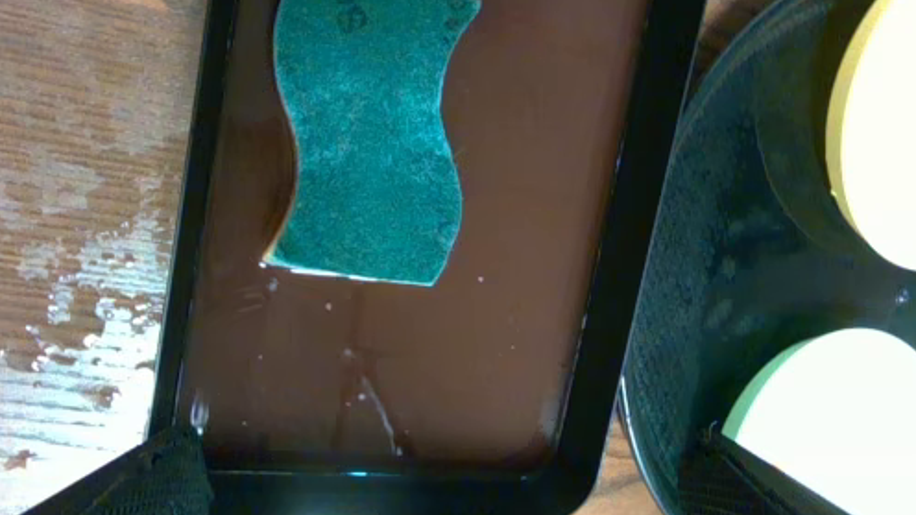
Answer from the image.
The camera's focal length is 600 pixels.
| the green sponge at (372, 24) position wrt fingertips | 26 mm to the left; 50 mm up; 158 mm forward. |
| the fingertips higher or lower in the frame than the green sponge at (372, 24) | Lower. |
